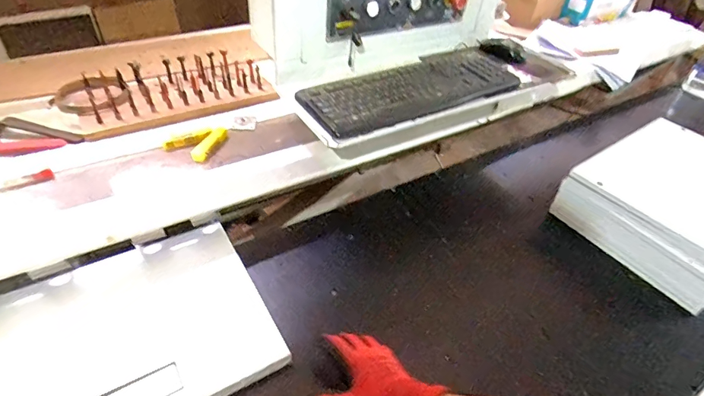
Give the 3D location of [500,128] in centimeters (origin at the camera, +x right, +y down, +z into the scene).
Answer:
(57.2, -26.8, 164.1)

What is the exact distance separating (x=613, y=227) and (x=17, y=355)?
0.98 meters

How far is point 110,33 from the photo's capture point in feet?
7.00

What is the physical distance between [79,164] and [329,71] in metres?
0.49

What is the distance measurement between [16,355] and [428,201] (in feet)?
2.47

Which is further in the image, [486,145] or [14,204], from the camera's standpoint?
[486,145]

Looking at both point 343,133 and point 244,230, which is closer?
point 343,133

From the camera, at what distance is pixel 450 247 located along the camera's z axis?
94.5 centimetres

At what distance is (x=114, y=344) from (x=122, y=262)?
0.15 meters

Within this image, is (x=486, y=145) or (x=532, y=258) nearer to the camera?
(x=532, y=258)

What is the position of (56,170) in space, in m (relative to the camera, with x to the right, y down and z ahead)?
(-0.491, -0.045, 0.709)

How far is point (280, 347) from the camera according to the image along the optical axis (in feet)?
1.99

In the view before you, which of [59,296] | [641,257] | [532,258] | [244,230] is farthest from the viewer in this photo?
[244,230]

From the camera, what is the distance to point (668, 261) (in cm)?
74.0

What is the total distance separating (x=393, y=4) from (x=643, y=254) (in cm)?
68.2

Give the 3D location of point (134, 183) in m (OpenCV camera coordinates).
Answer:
(-0.358, -0.023, 0.700)

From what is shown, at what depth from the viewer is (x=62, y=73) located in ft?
3.25

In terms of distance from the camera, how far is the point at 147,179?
70.7cm

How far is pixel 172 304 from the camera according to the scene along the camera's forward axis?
2.198 feet

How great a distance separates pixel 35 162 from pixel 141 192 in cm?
18.7

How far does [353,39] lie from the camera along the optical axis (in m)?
0.87

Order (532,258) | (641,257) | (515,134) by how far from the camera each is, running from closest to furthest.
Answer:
(641,257), (532,258), (515,134)

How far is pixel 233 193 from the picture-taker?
0.74 metres
